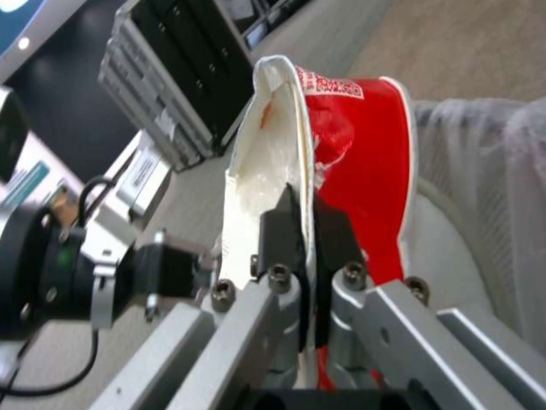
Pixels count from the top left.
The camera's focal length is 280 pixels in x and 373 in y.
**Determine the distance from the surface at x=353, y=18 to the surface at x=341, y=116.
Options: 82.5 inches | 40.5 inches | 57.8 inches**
57.8 inches

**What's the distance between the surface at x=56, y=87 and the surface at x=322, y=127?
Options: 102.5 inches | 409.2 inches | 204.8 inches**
204.8 inches

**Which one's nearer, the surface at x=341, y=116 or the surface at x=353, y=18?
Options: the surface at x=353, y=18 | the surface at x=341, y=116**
the surface at x=341, y=116

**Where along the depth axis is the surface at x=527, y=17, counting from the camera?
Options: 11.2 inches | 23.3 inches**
23.3 inches

